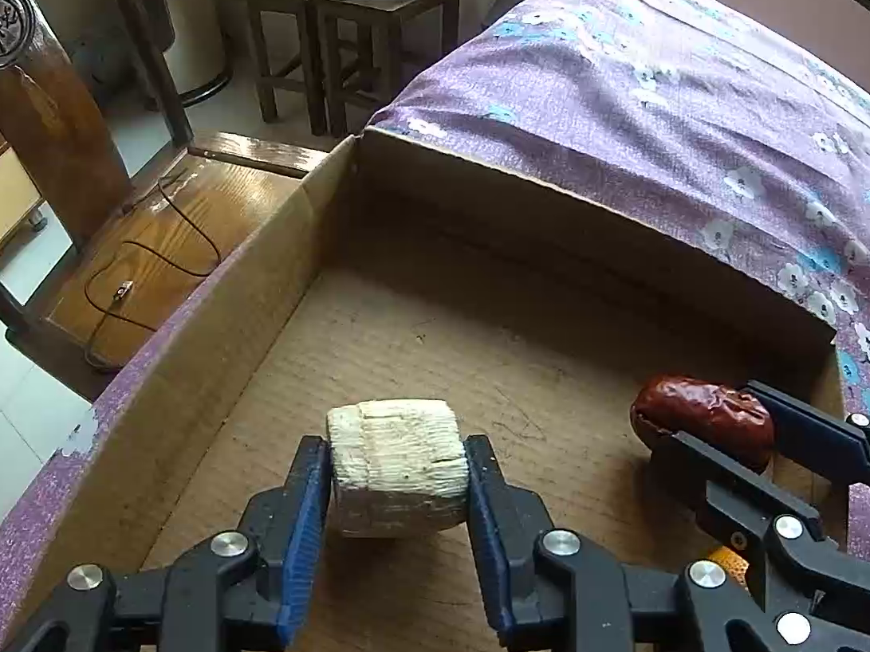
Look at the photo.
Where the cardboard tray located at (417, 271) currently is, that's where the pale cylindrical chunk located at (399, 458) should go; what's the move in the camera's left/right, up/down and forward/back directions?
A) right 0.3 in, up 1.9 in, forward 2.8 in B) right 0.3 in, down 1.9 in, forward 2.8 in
A
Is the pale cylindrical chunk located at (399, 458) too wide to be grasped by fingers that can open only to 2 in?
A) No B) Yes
A
